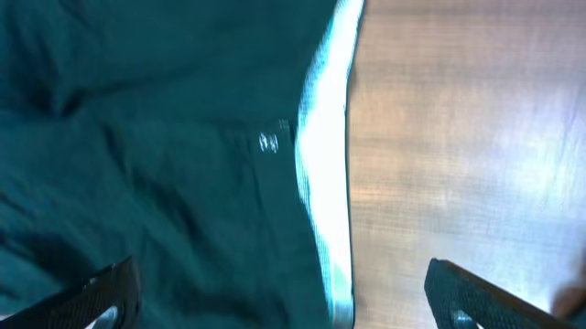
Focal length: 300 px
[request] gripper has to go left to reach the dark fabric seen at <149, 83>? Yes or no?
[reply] yes
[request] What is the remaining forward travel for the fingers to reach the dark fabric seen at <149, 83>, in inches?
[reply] 8.5 in
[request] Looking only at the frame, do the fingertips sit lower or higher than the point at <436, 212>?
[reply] lower
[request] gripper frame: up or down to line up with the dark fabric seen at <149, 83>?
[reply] up
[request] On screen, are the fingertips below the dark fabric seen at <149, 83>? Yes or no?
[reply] yes
